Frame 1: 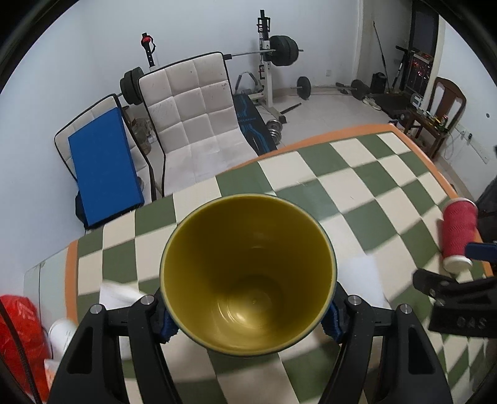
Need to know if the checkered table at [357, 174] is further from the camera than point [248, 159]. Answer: no
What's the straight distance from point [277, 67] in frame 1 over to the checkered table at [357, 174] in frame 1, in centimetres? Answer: 207.0 centimetres
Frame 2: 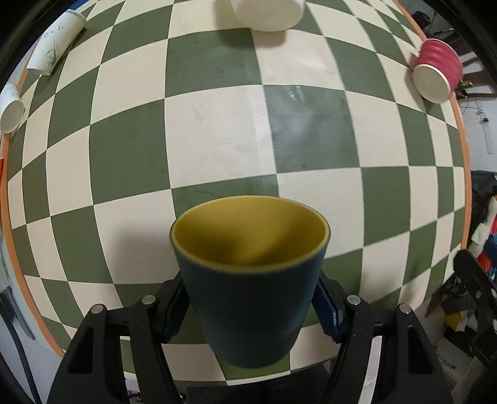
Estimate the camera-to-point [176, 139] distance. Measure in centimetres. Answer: 12.8 centimetres
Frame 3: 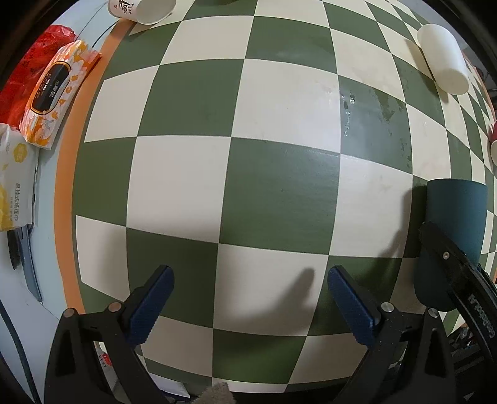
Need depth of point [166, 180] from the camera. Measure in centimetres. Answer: 12.9 centimetres
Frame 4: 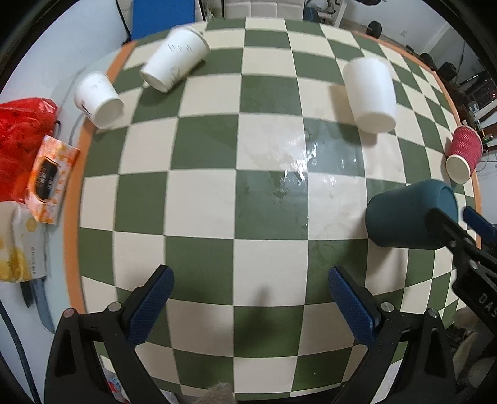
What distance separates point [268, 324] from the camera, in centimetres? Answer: 18.8 centimetres
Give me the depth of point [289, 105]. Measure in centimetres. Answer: 21.6 centimetres
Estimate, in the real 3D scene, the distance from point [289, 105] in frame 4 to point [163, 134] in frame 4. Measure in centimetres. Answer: 16.8 centimetres
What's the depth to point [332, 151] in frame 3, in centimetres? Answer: 12.4 centimetres
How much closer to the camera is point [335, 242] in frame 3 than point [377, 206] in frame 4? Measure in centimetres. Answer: 5.5 centimetres
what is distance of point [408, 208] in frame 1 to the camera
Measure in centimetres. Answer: 25.6 centimetres
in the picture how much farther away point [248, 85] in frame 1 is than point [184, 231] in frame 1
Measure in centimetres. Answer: 163.4 centimetres
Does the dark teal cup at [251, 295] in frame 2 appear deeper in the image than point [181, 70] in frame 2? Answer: no
